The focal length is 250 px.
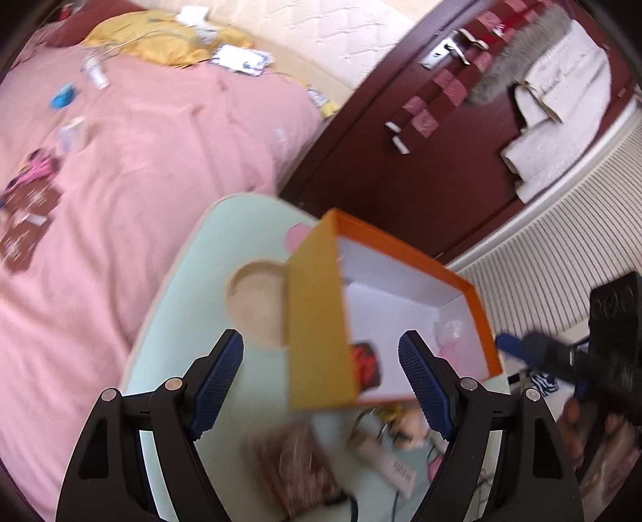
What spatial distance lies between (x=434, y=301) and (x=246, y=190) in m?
0.298

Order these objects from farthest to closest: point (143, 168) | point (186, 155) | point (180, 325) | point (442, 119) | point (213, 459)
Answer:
point (442, 119) → point (186, 155) → point (143, 168) → point (180, 325) → point (213, 459)

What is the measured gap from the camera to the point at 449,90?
50.6cm

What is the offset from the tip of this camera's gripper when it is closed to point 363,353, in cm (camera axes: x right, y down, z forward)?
(3.1, 2.4, 3.3)

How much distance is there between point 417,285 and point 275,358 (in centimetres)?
17.8

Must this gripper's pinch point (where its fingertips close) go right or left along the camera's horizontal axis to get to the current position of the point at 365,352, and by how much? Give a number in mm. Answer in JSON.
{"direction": "right", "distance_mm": 33}

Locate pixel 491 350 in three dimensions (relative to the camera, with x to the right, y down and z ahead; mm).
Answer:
(206, 98, 231)

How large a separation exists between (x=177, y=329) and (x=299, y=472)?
11.0cm

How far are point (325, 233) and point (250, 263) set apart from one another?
6.9 cm

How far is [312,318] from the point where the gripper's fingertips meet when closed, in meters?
0.020

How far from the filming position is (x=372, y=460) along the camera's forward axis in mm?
134

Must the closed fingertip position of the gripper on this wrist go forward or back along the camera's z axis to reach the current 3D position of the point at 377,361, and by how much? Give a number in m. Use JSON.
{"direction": "forward", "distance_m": 0.037}

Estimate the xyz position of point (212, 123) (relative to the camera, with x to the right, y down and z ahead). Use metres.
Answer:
(-0.174, -0.237, 0.324)

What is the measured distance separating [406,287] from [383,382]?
4.36 inches

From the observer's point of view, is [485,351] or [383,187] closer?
[485,351]

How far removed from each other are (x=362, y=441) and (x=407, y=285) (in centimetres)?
17.1

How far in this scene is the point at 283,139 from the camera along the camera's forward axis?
43.0cm

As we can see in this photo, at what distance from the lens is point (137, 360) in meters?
0.105

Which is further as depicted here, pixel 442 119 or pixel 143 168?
pixel 442 119

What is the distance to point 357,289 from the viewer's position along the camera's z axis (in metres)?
0.241

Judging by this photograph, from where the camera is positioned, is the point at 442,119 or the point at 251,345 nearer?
the point at 251,345

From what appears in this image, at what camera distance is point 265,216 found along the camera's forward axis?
23.2cm

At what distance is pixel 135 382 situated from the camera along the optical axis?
0.097m

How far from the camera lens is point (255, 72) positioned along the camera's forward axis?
526 mm

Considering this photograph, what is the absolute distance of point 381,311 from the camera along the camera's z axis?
244mm

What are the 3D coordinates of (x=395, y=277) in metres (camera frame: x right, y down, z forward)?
(0.077, 0.008, 0.244)

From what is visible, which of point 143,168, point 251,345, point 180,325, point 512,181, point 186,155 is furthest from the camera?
point 512,181
